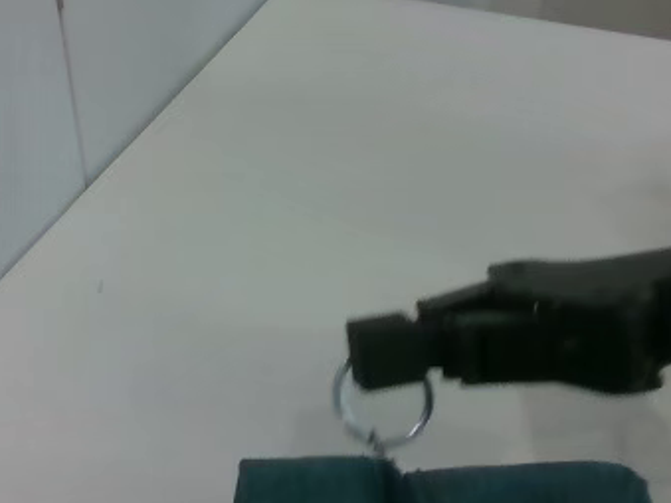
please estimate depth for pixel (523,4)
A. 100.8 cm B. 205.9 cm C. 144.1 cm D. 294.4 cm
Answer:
C
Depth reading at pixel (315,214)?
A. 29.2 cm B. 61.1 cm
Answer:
B
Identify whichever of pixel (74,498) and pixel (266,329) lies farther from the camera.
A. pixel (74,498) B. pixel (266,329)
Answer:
B
